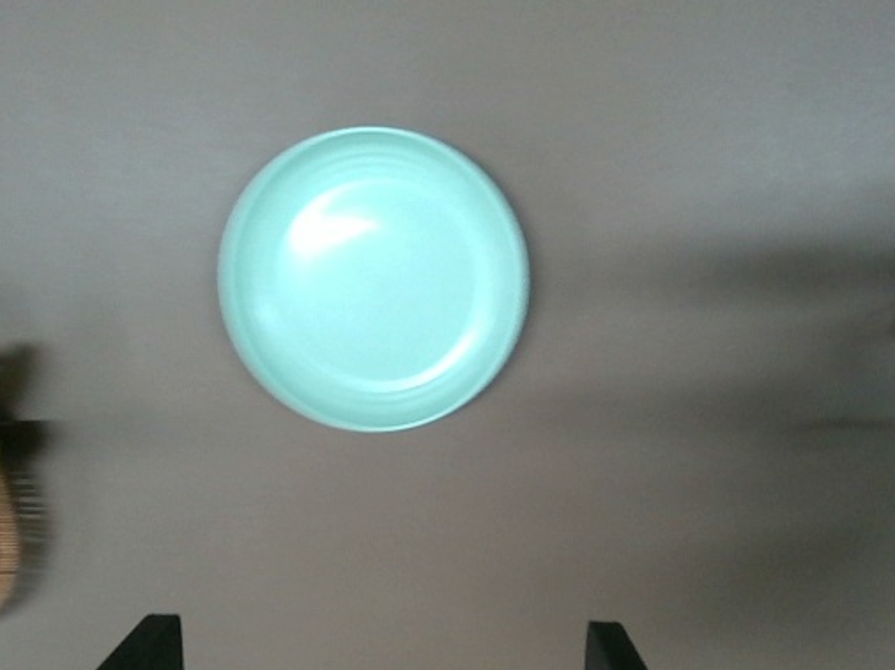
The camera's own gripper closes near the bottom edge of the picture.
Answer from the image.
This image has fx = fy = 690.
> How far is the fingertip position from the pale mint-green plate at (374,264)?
13.4 in
